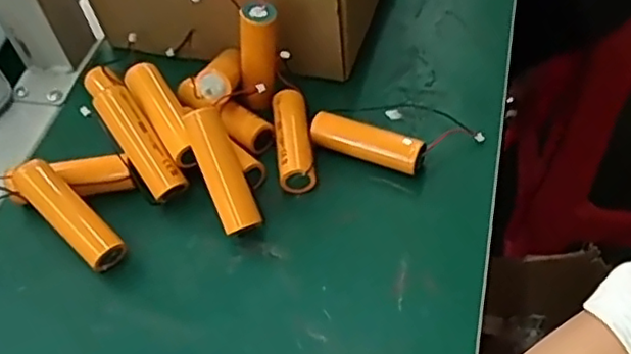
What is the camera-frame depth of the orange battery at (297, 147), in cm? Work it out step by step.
Edge pixels: (284, 89), (300, 194)
Actual size across the line of sight ≈ 6.8 cm
Size in the image = √((300 - 284)² + (194 - 89)²) = 106 px
Focal length ≈ 640 px
Depth = focal length · actual size / size in the image = 640 · 6.8 / 106 = 41.1 cm
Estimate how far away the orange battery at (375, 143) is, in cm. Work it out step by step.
Edge pixels: (310, 126), (422, 159)
Actual size across the line of sight ≈ 7.4 cm
Size in the image = √((422 - 310)² + (159 - 126)²) = 117 px
Depth = focal length · actual size / size in the image = 640 · 7.4 / 117 = 40.5 cm
